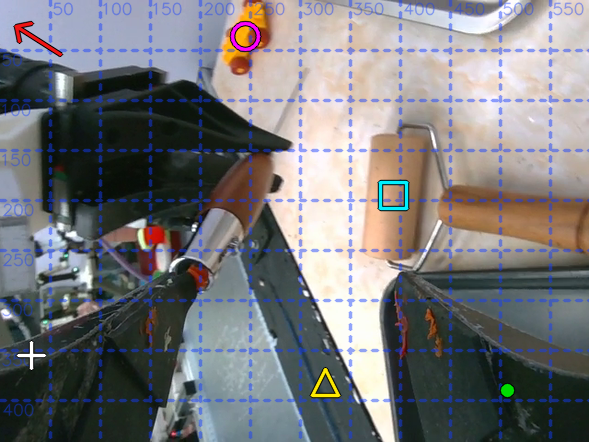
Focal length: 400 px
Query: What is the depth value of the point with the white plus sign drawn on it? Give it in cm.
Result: 7.1 centimetres.
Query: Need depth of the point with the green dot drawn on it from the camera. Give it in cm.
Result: 6.9 centimetres.
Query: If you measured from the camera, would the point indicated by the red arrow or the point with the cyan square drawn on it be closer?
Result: The point with the cyan square drawn on it.
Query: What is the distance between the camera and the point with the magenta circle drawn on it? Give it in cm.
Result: 52.2 centimetres.
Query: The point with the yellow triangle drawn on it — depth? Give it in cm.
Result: 43.7 centimetres.
